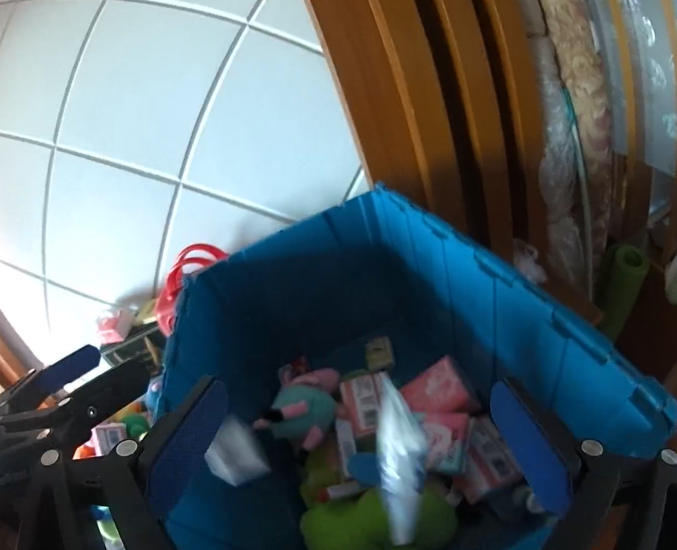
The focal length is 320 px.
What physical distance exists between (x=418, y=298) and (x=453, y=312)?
132mm

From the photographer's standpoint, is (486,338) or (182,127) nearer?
(486,338)

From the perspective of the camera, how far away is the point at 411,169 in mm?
716

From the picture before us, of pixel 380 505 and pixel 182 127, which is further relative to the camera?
pixel 182 127

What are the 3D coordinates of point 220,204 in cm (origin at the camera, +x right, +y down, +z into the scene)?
(-30.5, -18.2, 77.6)

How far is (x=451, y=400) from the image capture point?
0.40m

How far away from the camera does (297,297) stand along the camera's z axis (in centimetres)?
63.6

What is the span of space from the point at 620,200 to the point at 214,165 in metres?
1.35

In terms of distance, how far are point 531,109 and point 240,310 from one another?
2.778 ft

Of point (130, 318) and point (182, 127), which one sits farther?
point (130, 318)

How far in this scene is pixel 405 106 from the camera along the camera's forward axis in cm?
62.6

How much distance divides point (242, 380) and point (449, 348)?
354 millimetres

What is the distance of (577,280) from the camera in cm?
89.7

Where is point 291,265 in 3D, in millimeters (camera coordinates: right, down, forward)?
(-89, -18, 605)

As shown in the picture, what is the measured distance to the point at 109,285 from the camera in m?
0.80

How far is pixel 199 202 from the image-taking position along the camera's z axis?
76.1cm

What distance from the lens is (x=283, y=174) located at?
2.542 ft
